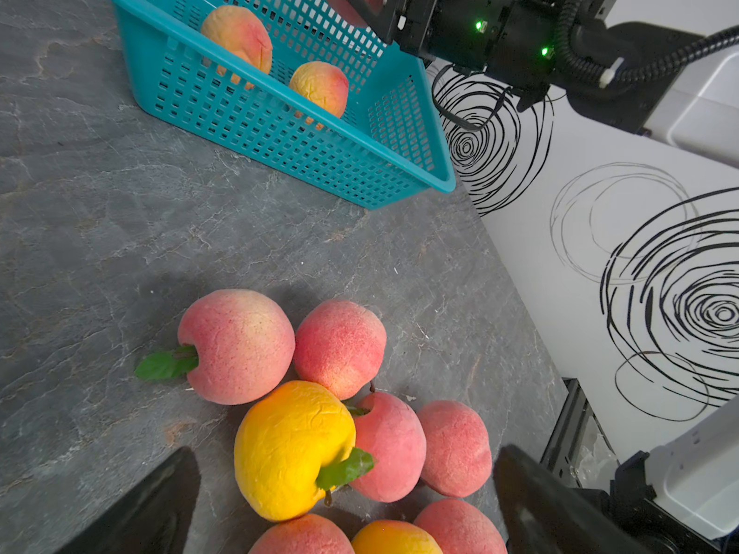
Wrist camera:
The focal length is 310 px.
To align with the gripper, the orange peach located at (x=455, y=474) must be shifted in the image frame to the left.
To get to the spot where the turquoise basket located at (x=374, y=156) is, the orange peach located at (x=455, y=474) should go, by the camera's axes, 6.8 cm left, 27.5 cm up and 3.5 cm forward.
